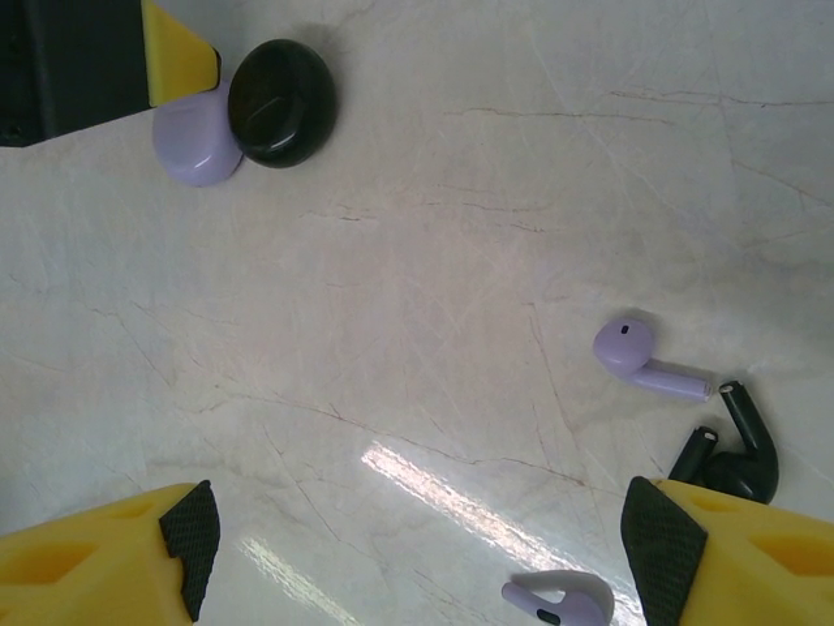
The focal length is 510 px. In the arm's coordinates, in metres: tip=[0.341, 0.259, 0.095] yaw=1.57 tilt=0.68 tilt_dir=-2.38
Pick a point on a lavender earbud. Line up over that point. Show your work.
Lavender earbud: pixel (623, 344)
Going straight down, the gripper lands at: (545, 425)
Error right in the picture ~ 0.025 m
Error up in the picture ~ 0.026 m
Picture right, in the arm's axes = (cos(yaw), sin(yaw)) = (cos(1.57), sin(1.57)) = (0.001, 1.000)
Picture up, in the arm's axes = (-sin(yaw), cos(yaw)) = (-1.000, 0.001)
Move = error right * picture right + error up * picture up = 0.025 * (0.001, 1.000) + 0.026 * (-1.000, 0.001) = (-0.026, 0.025) m
New position = tip + move = (0.341, 0.259) + (-0.026, 0.025) = (0.315, 0.284) m
Distance to move = sqrt((-0.026)**2 + 0.025**2) = 0.036 m
Lined up before the move (within 0.02 m)? 0.036 >= 0.02, so no
